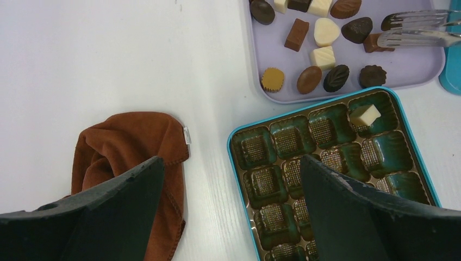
[request] Would a gripper entering from the right border of the photo reach the reddish-brown cloth at (136,136) sooner than one entering from the left border? Return JSON.
[reply] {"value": "no"}
[request] Within the frame, could more equal-width items be lined up side by side to the right of the purple tray at (413,64) than to its left? Return JSON.
[reply] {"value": "no"}
[request] To bring the reddish-brown cloth at (136,136) to the middle of the view, should the viewport pan left or right? Return JSON.
[reply] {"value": "left"}
[request] Is the purple tray at (413,64) neither right of the centre nor in the exact middle of the photo? Return JSON.
[reply] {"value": "no"}
